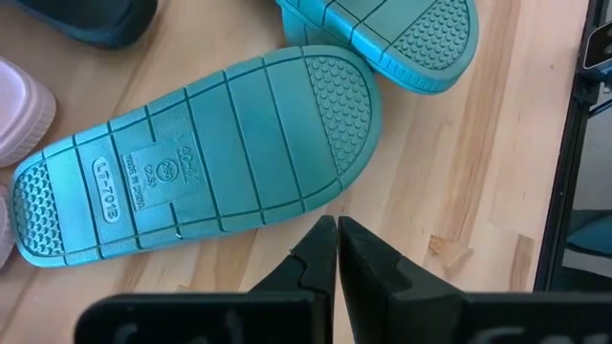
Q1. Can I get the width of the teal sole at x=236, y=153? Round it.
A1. 9 cm

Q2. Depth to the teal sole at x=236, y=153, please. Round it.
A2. 18 cm

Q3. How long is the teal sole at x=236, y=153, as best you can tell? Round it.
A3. 24 cm

